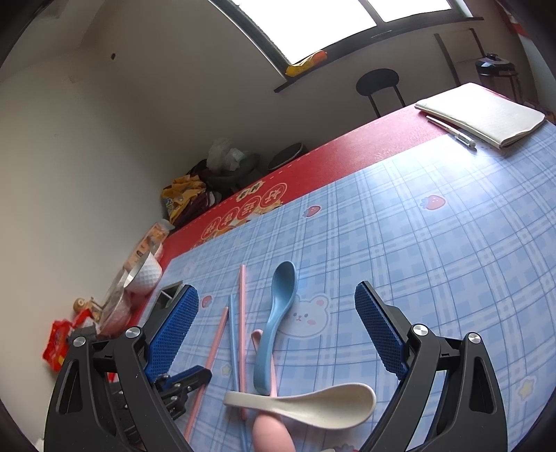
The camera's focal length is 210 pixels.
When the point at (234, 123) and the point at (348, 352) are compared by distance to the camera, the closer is the point at (348, 352).
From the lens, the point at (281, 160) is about 111.8 cm away.
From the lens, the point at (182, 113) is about 118.0 cm away.
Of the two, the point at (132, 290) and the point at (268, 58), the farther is the point at (268, 58).
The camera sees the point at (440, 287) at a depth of 13.0 cm.
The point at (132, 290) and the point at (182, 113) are 117.5 cm apart.
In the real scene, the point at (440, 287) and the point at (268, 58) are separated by 126.1 cm, point to point.
